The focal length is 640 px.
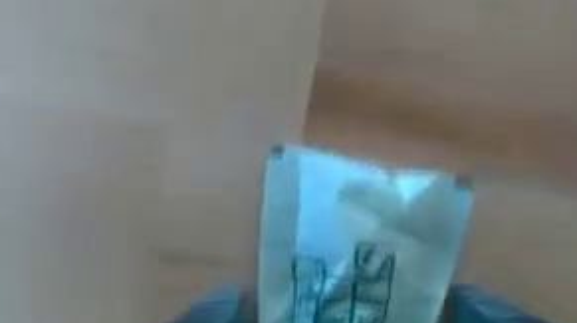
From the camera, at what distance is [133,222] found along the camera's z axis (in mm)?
92

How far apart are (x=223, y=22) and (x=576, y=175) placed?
5.4 cm

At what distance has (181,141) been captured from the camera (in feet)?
0.296

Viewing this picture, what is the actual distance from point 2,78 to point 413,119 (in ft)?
0.187

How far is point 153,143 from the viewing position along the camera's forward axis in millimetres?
90

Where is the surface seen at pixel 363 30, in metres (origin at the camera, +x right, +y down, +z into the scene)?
(0.010, -0.018, 0.088)

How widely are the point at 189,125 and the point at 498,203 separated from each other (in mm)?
45

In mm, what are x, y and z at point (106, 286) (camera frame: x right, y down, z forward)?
(-27, 18, 93)

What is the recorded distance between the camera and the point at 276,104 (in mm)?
89

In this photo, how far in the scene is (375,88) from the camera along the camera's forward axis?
0.089 m

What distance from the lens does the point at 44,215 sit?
9.2 centimetres

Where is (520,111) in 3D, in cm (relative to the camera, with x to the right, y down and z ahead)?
(3.2, -0.7, 8.9)

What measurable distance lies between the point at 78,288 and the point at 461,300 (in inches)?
2.21

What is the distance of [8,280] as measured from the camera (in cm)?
9.3

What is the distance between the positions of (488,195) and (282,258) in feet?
0.100

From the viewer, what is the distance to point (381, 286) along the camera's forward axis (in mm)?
86

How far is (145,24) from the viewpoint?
0.290 ft

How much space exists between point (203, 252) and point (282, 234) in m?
0.012
